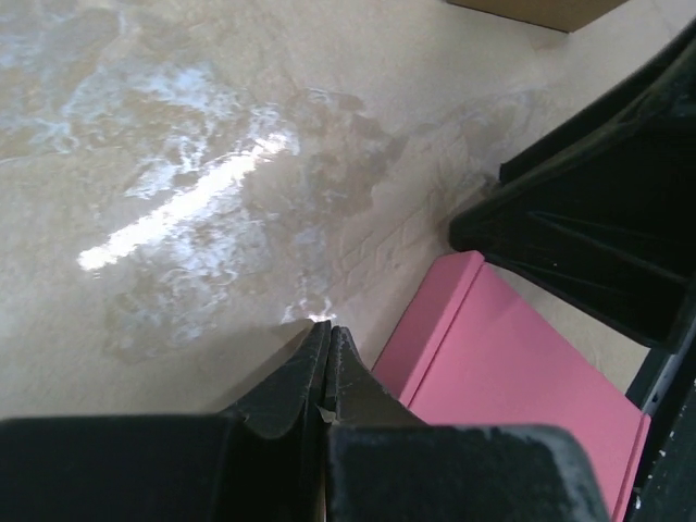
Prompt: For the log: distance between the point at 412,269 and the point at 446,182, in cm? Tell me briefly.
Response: The 3D distance between the point at 412,269 and the point at 446,182 comes to 4.3 cm.

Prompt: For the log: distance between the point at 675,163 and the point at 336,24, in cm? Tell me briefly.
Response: The 3D distance between the point at 675,163 and the point at 336,24 comes to 12.9 cm.

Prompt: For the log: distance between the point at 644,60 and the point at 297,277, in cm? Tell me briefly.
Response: The 3D distance between the point at 644,60 and the point at 297,277 comes to 27.5 cm.

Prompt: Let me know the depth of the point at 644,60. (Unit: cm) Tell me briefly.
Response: From the lens, the point at 644,60 is about 27.0 cm away.

